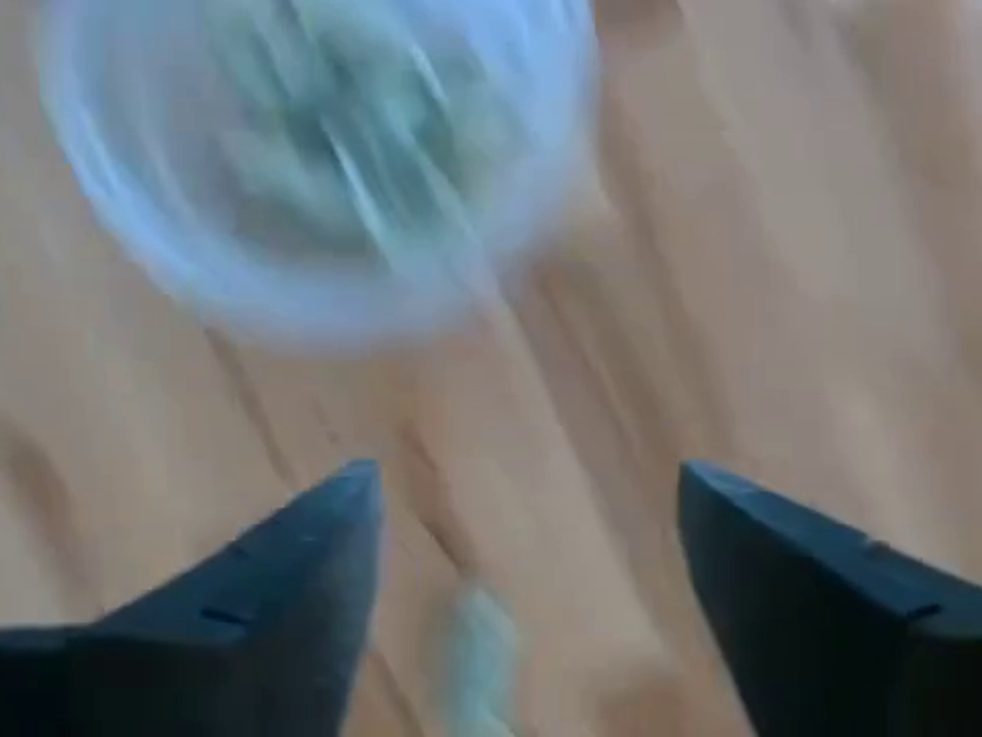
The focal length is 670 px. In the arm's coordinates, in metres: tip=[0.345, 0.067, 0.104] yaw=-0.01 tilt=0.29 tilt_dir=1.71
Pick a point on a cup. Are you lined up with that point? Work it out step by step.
Cup: pixel (322, 142)
Where the gripper would land: (521, 401)
Gap right in the picture ≈ -0.065 m
Gap up in the picture ≈ 0.084 m
Picture right, in the arm's axes = (cos(yaw), sin(yaw)) = (cos(-0.01), sin(-0.01)) = (1.000, -0.010)
Picture up, in the arm's axes = (-sin(yaw), cos(yaw)) = (0.010, 1.000)
Move = gap right * picture right + gap up * picture up = -0.065 * (1.000, -0.010) + 0.084 * (0.010, 1.000) = (-0.064, 0.085) m
Target = tip + move = (0.345, 0.067) + (-0.064, 0.085) = (0.281, 0.152) m
Length of the move = sqrt((-0.064)^2 + 0.085^2) = 0.106 m
Lined up (within 0.02 m)? 0.106 >= 0.02, so no
